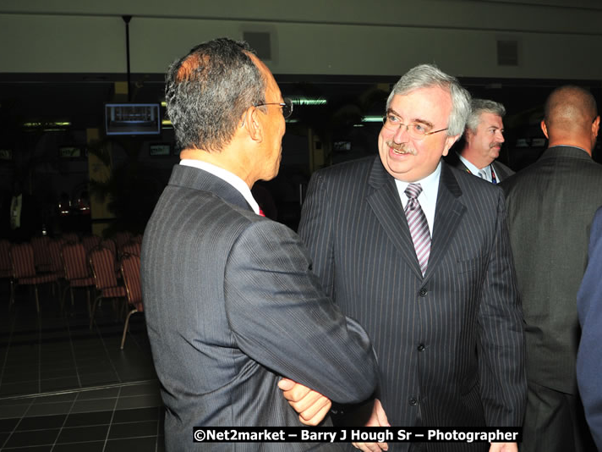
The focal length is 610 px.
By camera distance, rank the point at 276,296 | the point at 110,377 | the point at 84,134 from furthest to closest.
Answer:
1. the point at 84,134
2. the point at 110,377
3. the point at 276,296

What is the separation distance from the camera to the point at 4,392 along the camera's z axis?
5302mm

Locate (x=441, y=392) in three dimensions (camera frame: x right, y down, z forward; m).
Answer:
(0.42, 0.50, 1.82)

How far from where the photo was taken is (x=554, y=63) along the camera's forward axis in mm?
11806

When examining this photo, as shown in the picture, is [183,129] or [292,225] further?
[292,225]

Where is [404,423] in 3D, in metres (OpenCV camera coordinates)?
(0.31, 0.58, 1.80)

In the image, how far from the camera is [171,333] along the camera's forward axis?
3.91 ft

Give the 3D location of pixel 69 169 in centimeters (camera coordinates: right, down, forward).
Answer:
(-1068, -260, 2834)

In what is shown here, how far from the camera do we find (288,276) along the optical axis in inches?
44.4

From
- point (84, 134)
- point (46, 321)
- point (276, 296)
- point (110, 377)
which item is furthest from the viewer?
point (84, 134)

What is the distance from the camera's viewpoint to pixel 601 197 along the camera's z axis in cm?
236

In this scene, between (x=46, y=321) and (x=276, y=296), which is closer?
(x=276, y=296)

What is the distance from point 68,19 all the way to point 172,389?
9525mm

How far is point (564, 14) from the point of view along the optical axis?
37.7 ft

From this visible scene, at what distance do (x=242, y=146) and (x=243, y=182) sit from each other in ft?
0.24

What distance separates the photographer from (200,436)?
1160 mm

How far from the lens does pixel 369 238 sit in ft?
6.12

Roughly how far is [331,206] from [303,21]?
8.99 m

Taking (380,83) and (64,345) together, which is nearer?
(64,345)

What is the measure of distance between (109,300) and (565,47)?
9.73 metres

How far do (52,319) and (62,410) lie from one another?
4.01 m

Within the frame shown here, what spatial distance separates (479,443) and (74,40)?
9368 millimetres

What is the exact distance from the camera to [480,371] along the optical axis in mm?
1960
